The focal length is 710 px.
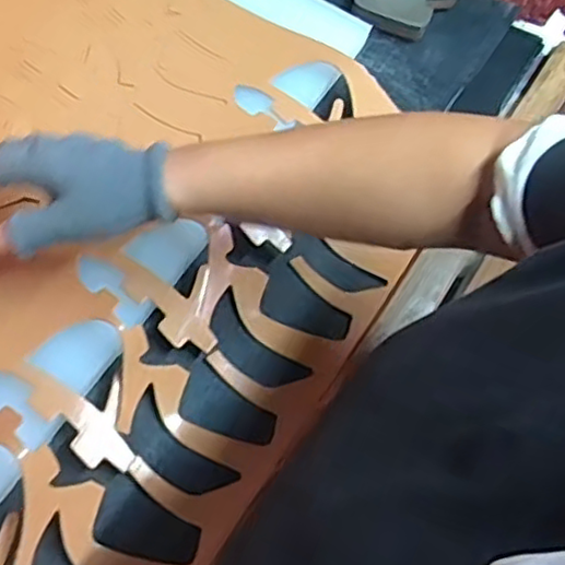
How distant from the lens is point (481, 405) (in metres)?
0.28

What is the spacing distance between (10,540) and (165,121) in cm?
33.9

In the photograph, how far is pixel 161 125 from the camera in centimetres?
59.0

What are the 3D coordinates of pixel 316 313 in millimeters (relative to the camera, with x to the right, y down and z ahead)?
(24, 22, 577)

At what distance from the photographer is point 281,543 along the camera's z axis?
11.71 inches

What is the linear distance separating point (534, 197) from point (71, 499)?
331 mm

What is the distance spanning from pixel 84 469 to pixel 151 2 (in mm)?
422

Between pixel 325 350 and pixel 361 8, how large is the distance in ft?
1.16

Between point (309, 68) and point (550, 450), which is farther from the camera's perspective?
point (309, 68)

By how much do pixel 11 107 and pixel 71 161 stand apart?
0.21 meters

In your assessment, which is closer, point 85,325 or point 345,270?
point 85,325

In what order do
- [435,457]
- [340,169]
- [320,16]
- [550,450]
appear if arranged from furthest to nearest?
[320,16], [340,169], [435,457], [550,450]

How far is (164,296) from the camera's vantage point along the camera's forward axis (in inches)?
20.82

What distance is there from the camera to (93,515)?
47.6 cm

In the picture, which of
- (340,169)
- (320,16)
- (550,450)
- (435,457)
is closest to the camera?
(550,450)

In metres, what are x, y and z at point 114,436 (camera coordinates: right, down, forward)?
(-0.116, 0.104, 0.491)

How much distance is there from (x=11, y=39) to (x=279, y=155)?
33.1 cm

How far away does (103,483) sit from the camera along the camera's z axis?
1.602 ft

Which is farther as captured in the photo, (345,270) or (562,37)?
(562,37)

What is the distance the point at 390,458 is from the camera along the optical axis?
0.947 feet

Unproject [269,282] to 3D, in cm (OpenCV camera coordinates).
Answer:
(-1.3, -0.2, 58.0)

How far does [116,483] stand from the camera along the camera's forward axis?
491 millimetres

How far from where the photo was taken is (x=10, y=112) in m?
0.56
